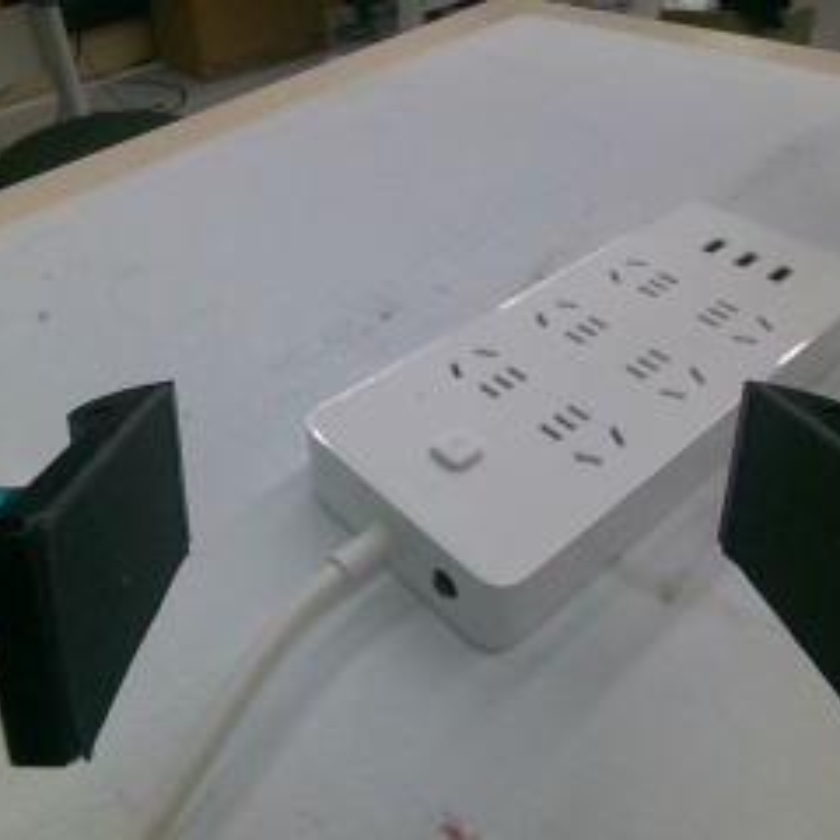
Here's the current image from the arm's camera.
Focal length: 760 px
The real-world width of the power strip at <519, 446> is close to 9 centimeters.
The estimated depth of the power strip at <519, 446> from the camera is 22 centimeters.
